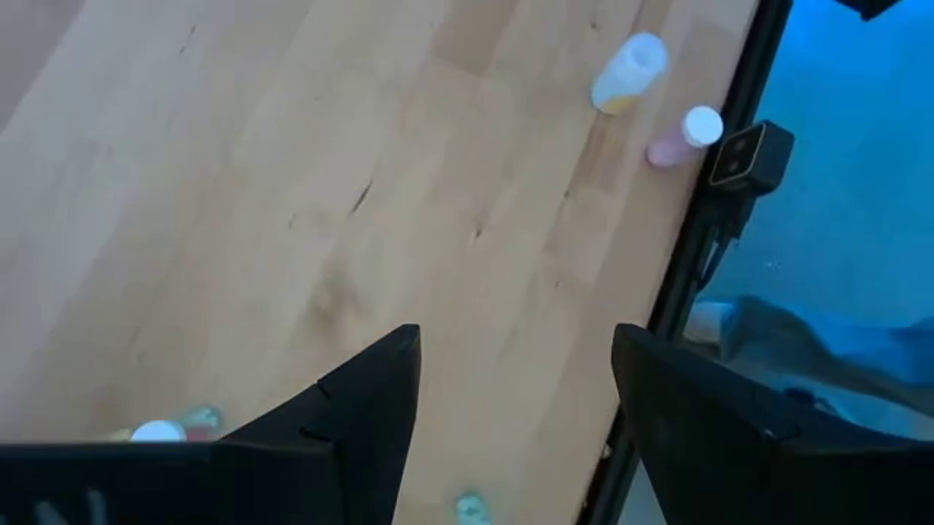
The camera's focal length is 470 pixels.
Would the gripper have to move left or right to meet the white bottle at (637, 64)?
right
How far should the hand move laterally to line up with the pink bottle at (679, 145)? Use inches. Count right as positive.
5.3
Tell me the up/down offset of the pink bottle at (679, 145) relative to the end effector's line of sight in the wrist image. Use inches. Positive means up.
0.9
What advance is still needed to bring the fingertips level with the white bottle at (637, 64)? Use inches.
9.8
which way in the cam pic up or down so the jaws face the white bottle at (637, 64)
up
